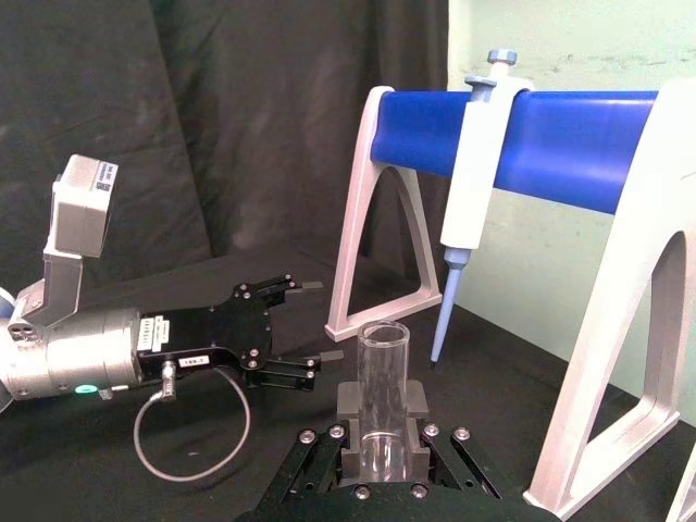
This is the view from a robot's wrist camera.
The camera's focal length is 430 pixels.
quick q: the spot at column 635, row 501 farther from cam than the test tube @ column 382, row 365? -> Yes
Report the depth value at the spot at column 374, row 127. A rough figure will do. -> 0.44 meters or so.
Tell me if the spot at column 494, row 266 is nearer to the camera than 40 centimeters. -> No
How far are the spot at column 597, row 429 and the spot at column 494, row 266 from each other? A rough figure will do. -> Best guess: 0.54 meters.
